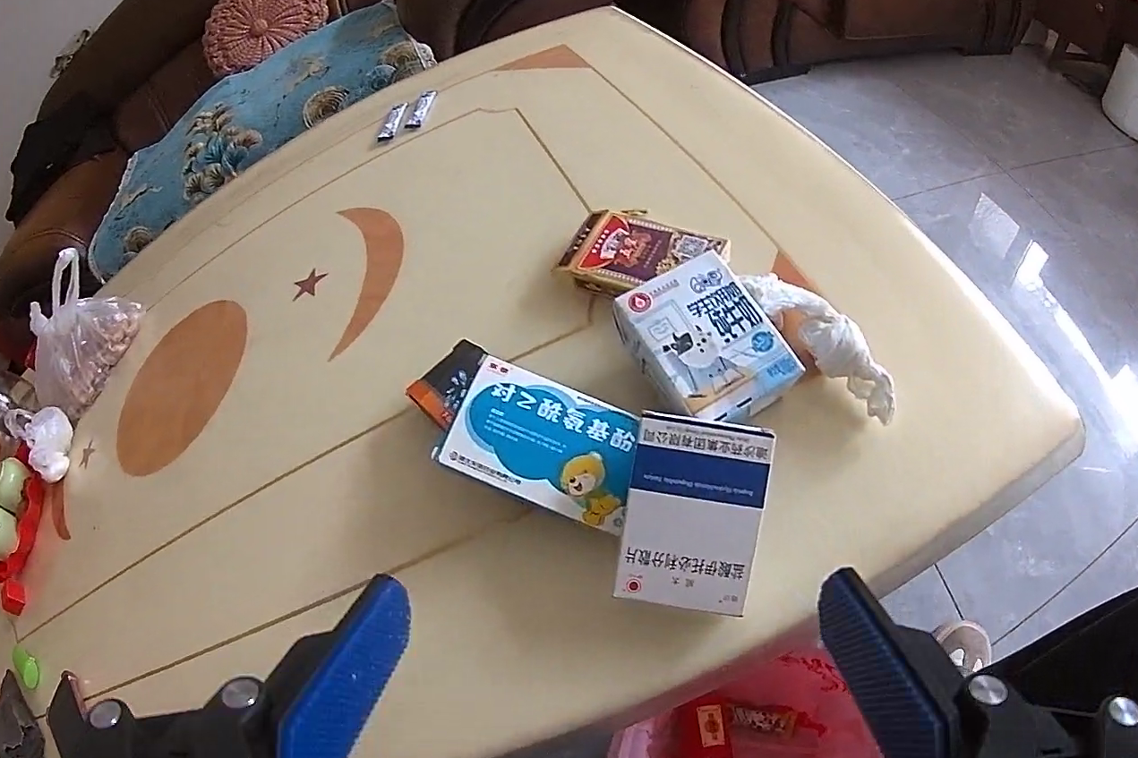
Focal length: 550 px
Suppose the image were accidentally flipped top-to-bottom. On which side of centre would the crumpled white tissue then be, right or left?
Right.
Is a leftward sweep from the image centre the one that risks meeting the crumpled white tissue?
No.
